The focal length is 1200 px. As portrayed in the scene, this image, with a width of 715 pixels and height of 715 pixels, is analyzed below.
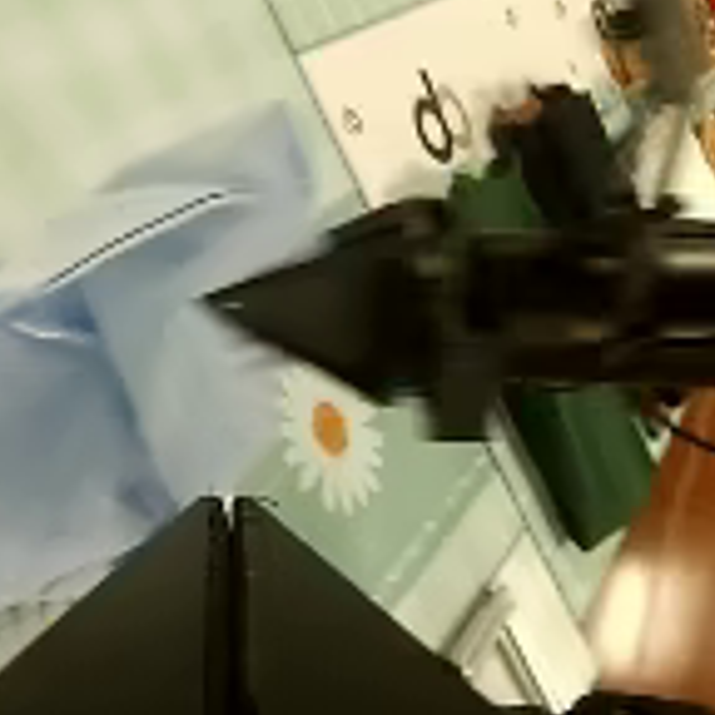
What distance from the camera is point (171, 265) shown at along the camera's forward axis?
0.758 m

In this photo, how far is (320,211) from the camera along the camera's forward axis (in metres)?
0.923

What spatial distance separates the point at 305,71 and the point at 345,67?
2.58 inches

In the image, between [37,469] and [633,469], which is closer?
[37,469]

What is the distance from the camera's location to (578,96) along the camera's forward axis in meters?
1.267

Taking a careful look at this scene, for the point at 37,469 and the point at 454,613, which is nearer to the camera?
the point at 37,469

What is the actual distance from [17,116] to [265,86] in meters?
0.264

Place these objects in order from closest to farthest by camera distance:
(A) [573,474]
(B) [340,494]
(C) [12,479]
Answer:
(C) [12,479] < (B) [340,494] < (A) [573,474]

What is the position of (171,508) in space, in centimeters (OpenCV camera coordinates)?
(-11.0, 9.0, 70.2)

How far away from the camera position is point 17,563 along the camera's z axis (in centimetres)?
60.2

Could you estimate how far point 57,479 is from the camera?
0.639m

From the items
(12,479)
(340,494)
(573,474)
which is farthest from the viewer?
(573,474)

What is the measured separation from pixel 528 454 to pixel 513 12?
1.786 feet

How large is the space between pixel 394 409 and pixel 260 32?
31.0 cm

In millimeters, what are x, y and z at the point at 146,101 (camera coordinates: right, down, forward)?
(-140, -171, 785)

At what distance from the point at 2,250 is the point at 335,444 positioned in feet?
0.982

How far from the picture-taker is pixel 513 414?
1.070 m

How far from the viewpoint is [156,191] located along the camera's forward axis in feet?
2.511

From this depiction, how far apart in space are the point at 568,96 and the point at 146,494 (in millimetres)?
745

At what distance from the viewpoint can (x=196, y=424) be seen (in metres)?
0.741

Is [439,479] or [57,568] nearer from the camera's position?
[57,568]

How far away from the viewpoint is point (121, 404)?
69.4 cm

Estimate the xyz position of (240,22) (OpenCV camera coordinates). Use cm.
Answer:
(-8.8, -25.5, 90.2)
